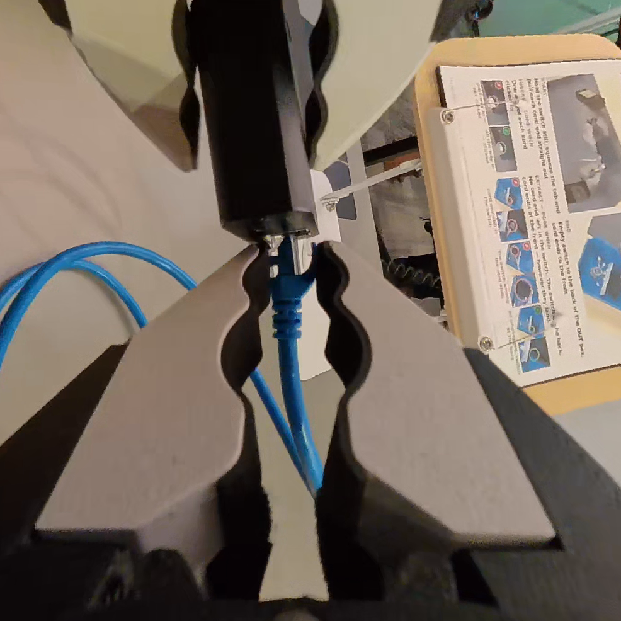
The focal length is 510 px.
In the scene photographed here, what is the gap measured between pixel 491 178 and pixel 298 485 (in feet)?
1.067

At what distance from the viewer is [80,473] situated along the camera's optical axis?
70 millimetres

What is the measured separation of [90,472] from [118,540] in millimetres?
12

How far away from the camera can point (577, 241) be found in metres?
0.470

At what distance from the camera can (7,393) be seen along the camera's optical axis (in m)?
0.252

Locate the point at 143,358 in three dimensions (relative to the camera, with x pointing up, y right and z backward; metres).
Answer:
(-0.008, -0.030, -0.090)

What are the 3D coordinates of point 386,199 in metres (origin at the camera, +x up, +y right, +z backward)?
(0.644, 0.435, -2.922)

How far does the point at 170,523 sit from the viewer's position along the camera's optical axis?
6.5 cm

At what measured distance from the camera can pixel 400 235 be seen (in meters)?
3.071

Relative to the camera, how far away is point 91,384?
8.4cm

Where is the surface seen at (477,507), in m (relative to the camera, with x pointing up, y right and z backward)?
(-0.026, 0.022, -0.068)

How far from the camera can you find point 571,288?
0.467m

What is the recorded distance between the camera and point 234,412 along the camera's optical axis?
0.262 feet

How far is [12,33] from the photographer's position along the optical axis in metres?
0.279
